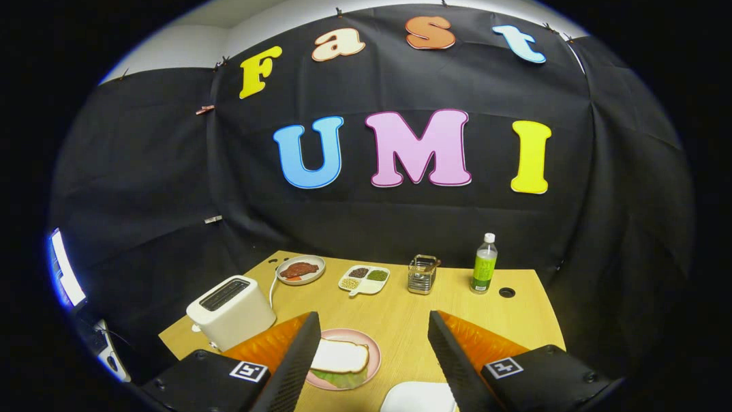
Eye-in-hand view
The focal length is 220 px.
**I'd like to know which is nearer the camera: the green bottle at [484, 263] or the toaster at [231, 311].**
toaster

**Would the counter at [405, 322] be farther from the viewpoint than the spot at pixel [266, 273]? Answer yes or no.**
no

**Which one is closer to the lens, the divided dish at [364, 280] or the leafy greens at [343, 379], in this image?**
leafy greens

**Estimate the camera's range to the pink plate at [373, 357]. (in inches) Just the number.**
15.0

